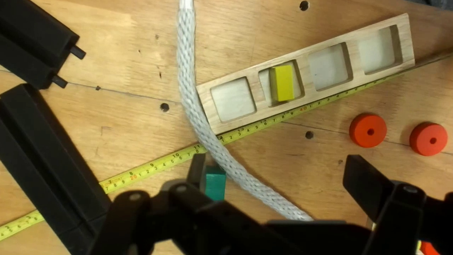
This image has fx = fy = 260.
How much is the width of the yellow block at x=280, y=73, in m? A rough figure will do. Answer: 0.02 m, roughly.
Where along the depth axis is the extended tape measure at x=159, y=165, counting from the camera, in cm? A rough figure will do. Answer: Looks like 28 cm.
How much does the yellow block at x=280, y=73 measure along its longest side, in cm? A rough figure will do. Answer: 3 cm, roughly.
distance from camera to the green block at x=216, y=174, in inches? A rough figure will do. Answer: Depth: 10 in.
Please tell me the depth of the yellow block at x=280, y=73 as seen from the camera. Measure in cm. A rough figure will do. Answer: Close to 24 cm.
